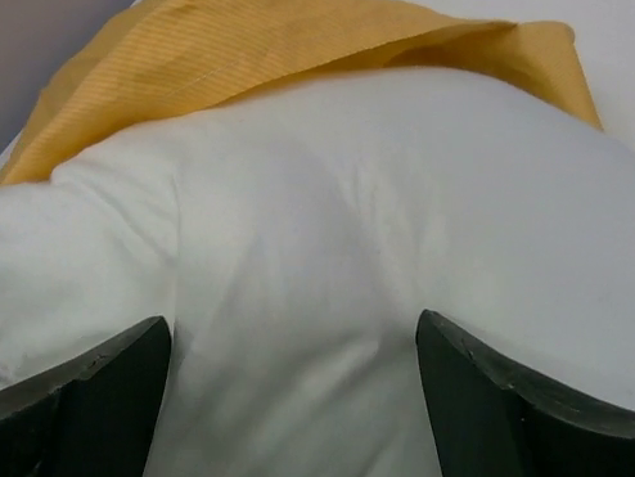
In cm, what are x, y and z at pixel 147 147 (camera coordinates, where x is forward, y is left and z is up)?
(18.7, 6.3, 3.3)

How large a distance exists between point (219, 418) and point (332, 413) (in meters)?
0.03

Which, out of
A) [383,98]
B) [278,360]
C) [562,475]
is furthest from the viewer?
[383,98]

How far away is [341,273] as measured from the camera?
16.3 cm

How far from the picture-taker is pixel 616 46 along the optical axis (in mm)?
392

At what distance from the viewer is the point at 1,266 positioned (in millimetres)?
171

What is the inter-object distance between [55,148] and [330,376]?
0.14 metres

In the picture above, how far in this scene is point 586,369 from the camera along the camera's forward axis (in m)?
0.15

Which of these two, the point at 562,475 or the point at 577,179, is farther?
the point at 577,179

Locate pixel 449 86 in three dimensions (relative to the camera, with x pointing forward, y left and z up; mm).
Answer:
(206, -53, 61)

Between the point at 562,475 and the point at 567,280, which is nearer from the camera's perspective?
the point at 562,475

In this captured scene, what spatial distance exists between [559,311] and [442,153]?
0.07m

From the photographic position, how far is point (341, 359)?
0.15 meters

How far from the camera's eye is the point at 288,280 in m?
0.16

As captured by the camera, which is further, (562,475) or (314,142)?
(314,142)

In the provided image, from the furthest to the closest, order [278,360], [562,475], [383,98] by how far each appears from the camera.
[383,98]
[278,360]
[562,475]

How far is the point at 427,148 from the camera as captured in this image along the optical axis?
0.19 meters

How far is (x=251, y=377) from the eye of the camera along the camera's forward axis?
0.496 ft

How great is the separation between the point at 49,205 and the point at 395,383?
13.5cm

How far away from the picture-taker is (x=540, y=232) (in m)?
0.17

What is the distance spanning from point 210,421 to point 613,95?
371mm

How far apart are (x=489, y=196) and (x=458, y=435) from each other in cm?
9.5

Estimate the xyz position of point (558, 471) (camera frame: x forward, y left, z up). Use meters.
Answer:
(0.065, -0.032, -0.031)
